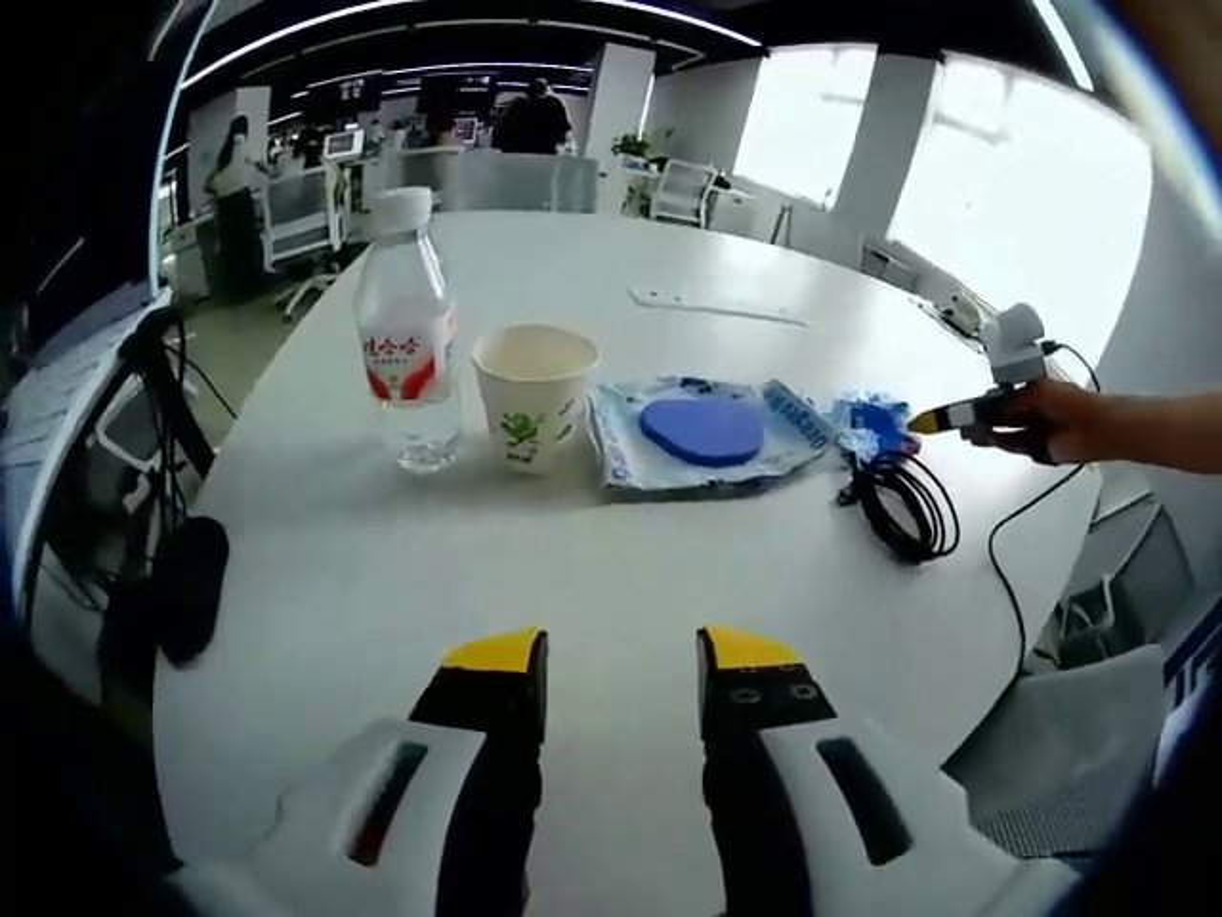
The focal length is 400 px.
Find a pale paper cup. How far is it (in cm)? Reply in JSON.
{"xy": [533, 396], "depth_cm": 21.3}
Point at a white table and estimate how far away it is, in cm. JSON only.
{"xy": [344, 574], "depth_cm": 18.3}
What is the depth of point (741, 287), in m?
0.650
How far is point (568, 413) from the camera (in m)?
0.237
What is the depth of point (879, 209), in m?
2.121
